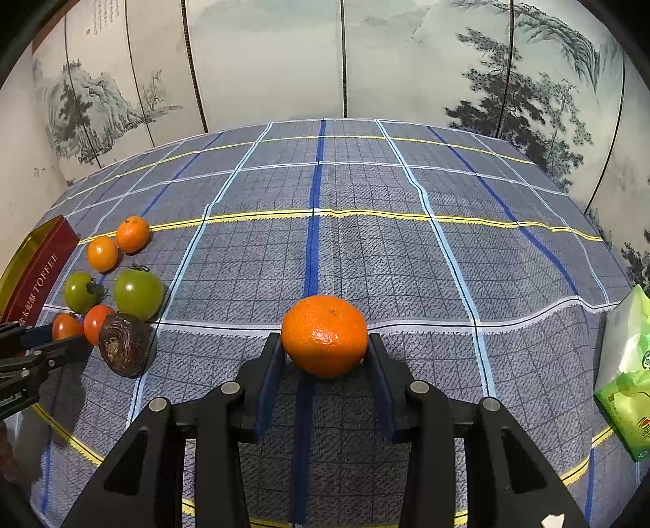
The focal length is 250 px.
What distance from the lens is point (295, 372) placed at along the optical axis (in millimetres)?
120

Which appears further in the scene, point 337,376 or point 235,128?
point 235,128

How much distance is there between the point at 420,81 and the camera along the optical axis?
1.716 ft

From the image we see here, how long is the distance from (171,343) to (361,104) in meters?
0.80

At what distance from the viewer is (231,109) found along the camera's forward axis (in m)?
0.67

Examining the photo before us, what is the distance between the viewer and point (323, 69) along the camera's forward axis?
1.846 ft

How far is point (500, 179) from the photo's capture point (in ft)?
0.85

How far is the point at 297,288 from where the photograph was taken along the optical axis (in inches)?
6.13

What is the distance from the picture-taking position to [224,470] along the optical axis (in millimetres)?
43

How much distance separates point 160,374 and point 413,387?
0.450ft

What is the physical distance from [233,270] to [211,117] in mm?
820

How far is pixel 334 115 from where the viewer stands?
2.246ft

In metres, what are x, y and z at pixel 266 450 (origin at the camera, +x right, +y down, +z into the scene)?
(-0.027, 0.082, 0.094)

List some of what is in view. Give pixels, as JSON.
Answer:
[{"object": "painted folding screen", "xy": [264, 61]}, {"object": "green packet", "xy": [626, 378]}]

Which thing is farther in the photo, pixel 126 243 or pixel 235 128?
pixel 235 128

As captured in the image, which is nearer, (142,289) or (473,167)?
(142,289)

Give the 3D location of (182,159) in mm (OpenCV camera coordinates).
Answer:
(-240, -198, 343)

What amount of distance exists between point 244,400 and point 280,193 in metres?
0.20
